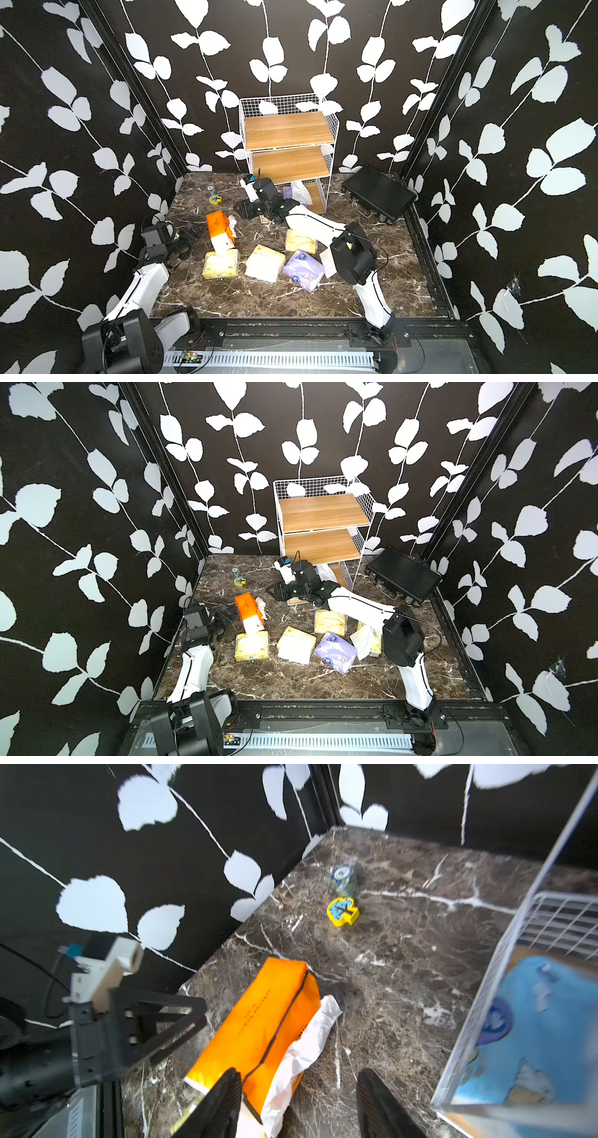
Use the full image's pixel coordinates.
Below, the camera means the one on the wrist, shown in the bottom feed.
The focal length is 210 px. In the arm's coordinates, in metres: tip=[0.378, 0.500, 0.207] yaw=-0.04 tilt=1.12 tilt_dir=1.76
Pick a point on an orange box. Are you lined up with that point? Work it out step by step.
Orange box: pixel (257, 1019)
Spot straight below the gripper: (367, 1099)
Error right in the picture ≈ -0.080 m
Error up in the picture ≈ 0.061 m
Picture right, in the arm's axes = (cos(yaw), sin(yaw)) = (cos(-0.04), sin(-0.04)) = (0.999, -0.040)
Picture up, in the arm's axes = (-sin(yaw), cos(yaw)) = (0.040, 0.999)
Move = error right × picture right + error up × picture up = -0.080 × (0.999, -0.040) + 0.061 × (0.040, 0.999) = (-0.077, 0.064) m
Target = tip + move = (0.378, 0.500) + (-0.077, 0.064) = (0.301, 0.564) m
Distance to move = √((-0.077)² + 0.064²) = 0.100 m
Lined up (within 0.02 m)? 0.100 ≥ 0.02, so no
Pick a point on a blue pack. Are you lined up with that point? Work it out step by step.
Blue pack: pixel (533, 1023)
Spot straight below the gripper: (367, 1099)
Error right in the picture ≈ 0.147 m
Error up in the picture ≈ 0.043 m
Picture right, in the arm's axes = (cos(yaw), sin(yaw)) = (cos(-0.04), sin(-0.04)) = (0.999, -0.040)
Picture up, in the arm's axes = (-sin(yaw), cos(yaw)) = (0.040, 0.999)
Move = error right × picture right + error up × picture up = 0.147 × (0.999, -0.040) + 0.043 × (0.040, 0.999) = (0.149, 0.037) m
Target = tip + move = (0.378, 0.500) + (0.149, 0.037) = (0.527, 0.537) m
Distance to move = √(0.149² + 0.037²) = 0.154 m
Lined up (within 0.02 m)? 0.154 ≥ 0.02, so no
